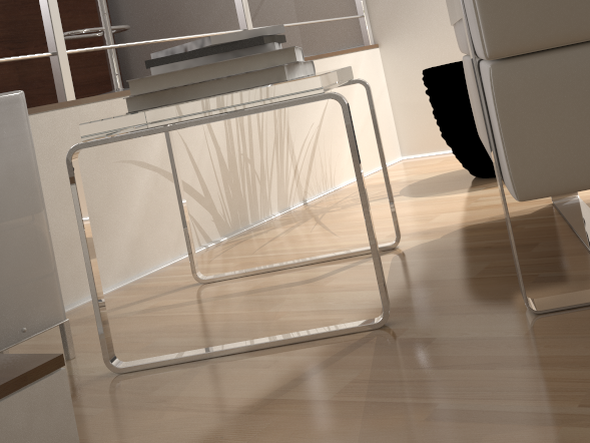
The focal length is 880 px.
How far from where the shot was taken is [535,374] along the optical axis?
3.64 feet

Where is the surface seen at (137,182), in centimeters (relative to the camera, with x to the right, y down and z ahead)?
(-39, -10, 223)

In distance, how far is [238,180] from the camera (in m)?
2.56

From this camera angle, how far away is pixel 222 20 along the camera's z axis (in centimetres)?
367

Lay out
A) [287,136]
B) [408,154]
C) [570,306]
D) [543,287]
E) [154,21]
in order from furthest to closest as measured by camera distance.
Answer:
[154,21]
[408,154]
[287,136]
[543,287]
[570,306]

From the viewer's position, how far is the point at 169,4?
381 cm

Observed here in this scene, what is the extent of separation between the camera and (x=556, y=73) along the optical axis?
1104 mm

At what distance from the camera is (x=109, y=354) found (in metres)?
1.50

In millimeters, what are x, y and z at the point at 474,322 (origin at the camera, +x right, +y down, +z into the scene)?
(264, 144, 1345)

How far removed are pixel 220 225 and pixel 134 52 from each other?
5.82 ft

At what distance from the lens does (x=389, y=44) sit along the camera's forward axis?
3274mm

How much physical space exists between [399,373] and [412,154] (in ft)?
7.20

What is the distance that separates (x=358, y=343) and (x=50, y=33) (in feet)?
3.73

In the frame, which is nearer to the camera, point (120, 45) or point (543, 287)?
point (543, 287)

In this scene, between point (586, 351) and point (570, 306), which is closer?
point (586, 351)

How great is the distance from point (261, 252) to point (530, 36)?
1.21 meters

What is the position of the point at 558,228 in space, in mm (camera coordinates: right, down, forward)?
(527, 13, 1783)

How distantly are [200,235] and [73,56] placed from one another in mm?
1661

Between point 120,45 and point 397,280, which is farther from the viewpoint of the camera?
point 120,45

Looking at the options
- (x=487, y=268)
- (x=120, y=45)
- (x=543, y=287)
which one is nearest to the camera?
(x=543, y=287)

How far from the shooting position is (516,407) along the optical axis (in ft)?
3.39

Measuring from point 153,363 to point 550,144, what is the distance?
726 mm

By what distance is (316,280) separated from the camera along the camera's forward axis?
1810 millimetres
